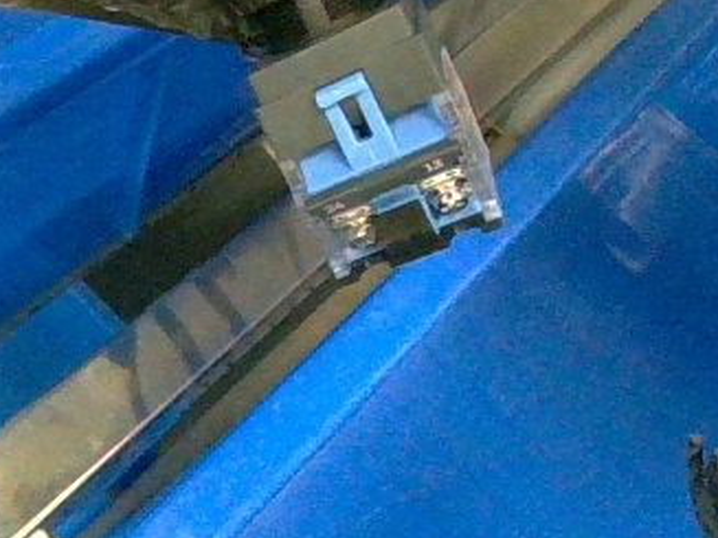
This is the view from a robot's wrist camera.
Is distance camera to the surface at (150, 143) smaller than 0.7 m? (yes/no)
Yes.
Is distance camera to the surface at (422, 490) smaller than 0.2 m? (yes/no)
No.
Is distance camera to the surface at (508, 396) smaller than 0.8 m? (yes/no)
Yes.
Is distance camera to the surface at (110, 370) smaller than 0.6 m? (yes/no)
Yes.
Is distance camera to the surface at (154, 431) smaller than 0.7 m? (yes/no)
Yes.
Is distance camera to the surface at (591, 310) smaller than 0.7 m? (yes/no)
Yes.
